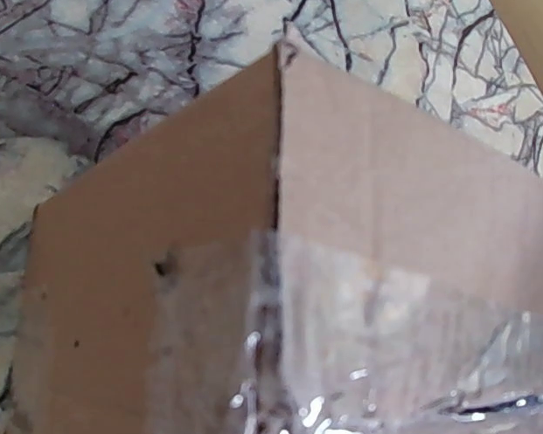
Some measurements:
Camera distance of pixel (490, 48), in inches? 19.3in
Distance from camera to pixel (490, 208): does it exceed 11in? no
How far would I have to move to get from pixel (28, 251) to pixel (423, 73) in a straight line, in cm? 31.1cm
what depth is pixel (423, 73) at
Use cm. 41.3cm
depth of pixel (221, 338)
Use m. 0.095m
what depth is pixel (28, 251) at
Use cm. 21.4cm
